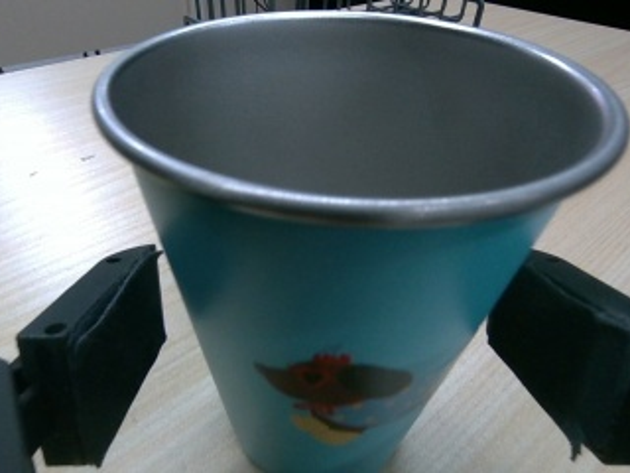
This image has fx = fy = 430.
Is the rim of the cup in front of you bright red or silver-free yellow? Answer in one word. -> Silver.
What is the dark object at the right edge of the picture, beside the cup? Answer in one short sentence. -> It is one of my black gripper fingers.
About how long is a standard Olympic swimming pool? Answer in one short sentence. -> A standard Olympic swimming pool is 50 metres long.
The cup at <357, 227> vs the spot at pixel <416, 113>, which is nearer the lens? -> The cup at <357, 227>.
From the camera's point of view, is the spot at pixel <443, 146> or the spot at pixel <367, 369> farther away? -> The spot at pixel <443, 146>.
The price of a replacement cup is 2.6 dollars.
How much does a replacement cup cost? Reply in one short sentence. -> A replacement cup costs 2.6 dollars.
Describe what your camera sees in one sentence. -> A teal metal cup with a cartoon picture on its side stands on a light wooden table between two black gripper fingers, with some wire objects behind it.
